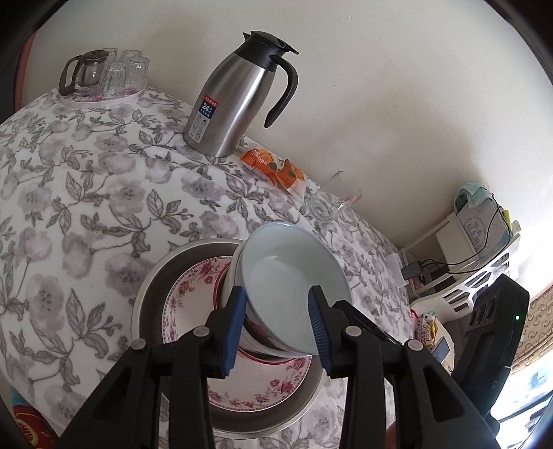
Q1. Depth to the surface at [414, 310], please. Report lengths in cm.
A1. 57.9 cm

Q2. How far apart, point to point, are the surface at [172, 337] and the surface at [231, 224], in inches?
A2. 8.4 in

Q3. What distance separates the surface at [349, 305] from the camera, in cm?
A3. 16.0 cm

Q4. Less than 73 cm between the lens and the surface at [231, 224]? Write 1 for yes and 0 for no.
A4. 1

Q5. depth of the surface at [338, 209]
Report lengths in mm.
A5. 448 mm

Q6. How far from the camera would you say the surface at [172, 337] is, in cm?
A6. 17.1 cm

